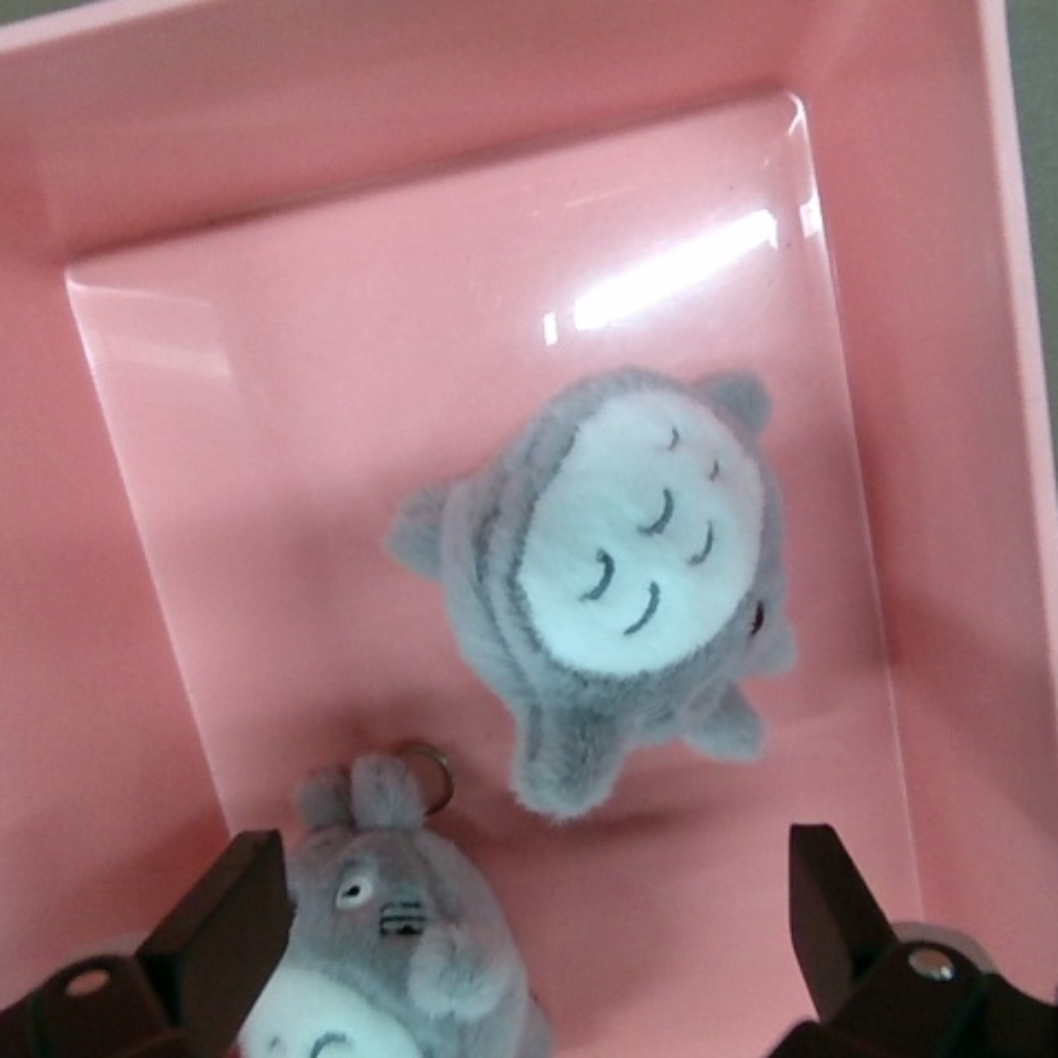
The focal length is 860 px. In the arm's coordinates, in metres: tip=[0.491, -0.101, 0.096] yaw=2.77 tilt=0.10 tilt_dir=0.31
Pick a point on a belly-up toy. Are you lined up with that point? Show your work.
Belly-up toy: pixel (622, 578)
Going straight down, the gripper lands at: (549, 793)
Offset right in the picture ≈ 0.016 m
Offset up in the picture ≈ 0.046 m
Picture right, in the arm's axes = (cos(yaw), sin(yaw)) = (cos(2.77), sin(2.77)) = (-0.932, 0.363)
Picture up, in the arm's axes = (-sin(yaw), cos(yaw)) = (-0.363, -0.932)
Move = offset right × picture right + offset up × picture up = 0.016 × (-0.932, 0.363) + 0.046 × (-0.363, -0.932) = (-0.032, -0.037) m
New position = tip + move = (0.491, -0.101) + (-0.032, -0.037) = (0.459, -0.138) m
Distance to move = √((-0.032)² + (-0.037)²) = 0.049 m
Lined up (within 0.02 m)? 0.049 ≥ 0.02, so no
